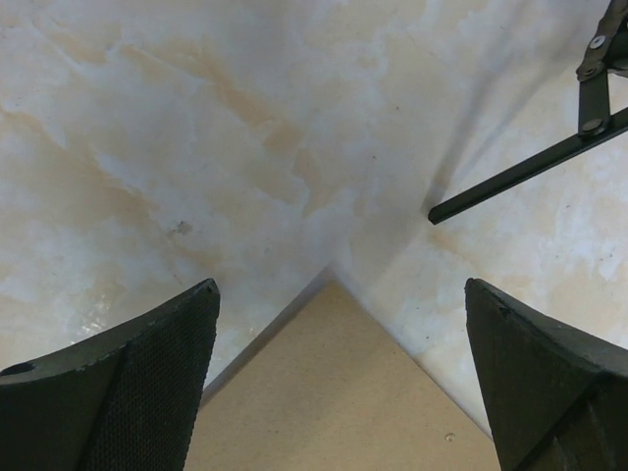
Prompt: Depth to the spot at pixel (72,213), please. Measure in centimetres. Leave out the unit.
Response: 13.8

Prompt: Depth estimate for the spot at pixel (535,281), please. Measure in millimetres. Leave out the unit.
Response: 195

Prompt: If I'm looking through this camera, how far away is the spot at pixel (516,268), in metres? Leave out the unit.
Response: 0.190

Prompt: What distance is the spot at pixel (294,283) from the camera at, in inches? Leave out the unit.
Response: 6.4

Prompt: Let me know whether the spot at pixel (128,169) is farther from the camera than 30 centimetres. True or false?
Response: false

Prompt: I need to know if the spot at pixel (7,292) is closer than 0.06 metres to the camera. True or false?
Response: false

